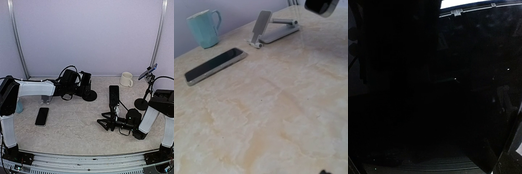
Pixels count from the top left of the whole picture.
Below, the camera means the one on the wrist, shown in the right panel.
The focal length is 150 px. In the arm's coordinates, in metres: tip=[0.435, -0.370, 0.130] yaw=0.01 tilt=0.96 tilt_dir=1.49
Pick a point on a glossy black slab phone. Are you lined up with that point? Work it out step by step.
Glossy black slab phone: pixel (421, 81)
Where the gripper would land if lowered vertically: (432, 150)
Error right in the image ≈ -0.012 m
Error up in the image ≈ 0.020 m
Image right, in the arm's axes = (cos(yaw), sin(yaw)) = (cos(0.01), sin(0.01)) = (1.000, 0.010)
Image up, in the arm's axes = (-sin(yaw), cos(yaw)) = (-0.010, 1.000)
Move = error right × image right + error up × image up = -0.012 × (1.000, 0.010) + 0.020 × (-0.010, 1.000) = (-0.012, 0.020) m
Goal = tip + move = (0.435, -0.370) + (-0.012, 0.020) = (0.423, -0.350) m
Distance to move = √((-0.012)² + 0.020²) = 0.023 m
Lined up (within 0.02 m)? 0.023 ≥ 0.02, so no
